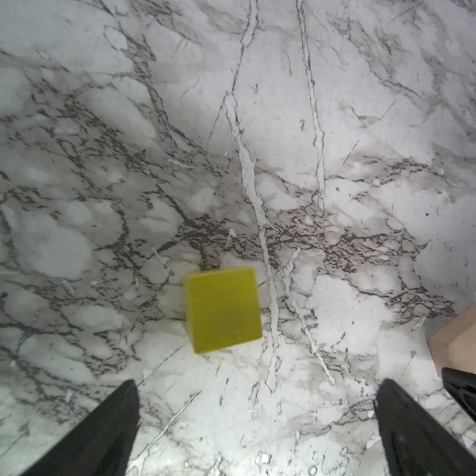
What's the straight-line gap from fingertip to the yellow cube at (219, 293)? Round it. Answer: Around 4 cm
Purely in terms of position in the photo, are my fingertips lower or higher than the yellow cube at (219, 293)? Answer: Lower
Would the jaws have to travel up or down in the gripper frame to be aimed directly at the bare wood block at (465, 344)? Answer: Down
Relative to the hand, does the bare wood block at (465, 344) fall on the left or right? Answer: Right
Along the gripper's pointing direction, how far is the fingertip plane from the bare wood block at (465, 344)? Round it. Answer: Around 7 cm
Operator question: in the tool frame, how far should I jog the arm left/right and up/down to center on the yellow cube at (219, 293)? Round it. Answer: 1 cm left, 2 cm up
